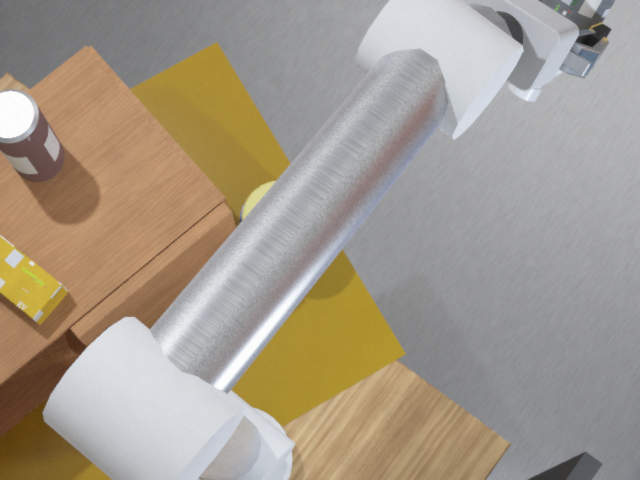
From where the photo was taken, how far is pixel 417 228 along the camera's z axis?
2.504m

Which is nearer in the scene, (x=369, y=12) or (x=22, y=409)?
(x=22, y=409)

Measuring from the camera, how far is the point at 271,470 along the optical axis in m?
1.287

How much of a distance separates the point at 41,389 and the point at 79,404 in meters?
0.695

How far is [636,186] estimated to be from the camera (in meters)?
2.522

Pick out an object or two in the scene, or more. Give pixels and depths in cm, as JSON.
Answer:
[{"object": "can", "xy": [28, 138], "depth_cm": 123.4}]

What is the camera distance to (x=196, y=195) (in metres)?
1.350

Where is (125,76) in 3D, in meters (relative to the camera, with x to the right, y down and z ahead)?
(-0.377, -0.317, 2.582)

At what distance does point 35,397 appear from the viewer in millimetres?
1472

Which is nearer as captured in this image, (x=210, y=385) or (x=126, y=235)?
(x=210, y=385)

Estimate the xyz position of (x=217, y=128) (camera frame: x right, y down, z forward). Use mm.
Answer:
(-120, -130, 1554)

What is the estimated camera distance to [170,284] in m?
1.402

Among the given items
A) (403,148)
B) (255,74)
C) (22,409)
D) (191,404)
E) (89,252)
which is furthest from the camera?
(255,74)

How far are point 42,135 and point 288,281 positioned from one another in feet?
1.567

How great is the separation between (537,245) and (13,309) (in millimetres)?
1373

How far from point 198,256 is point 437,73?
1.664 feet

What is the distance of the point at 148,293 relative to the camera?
1.368 meters

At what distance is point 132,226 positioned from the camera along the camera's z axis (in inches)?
52.86
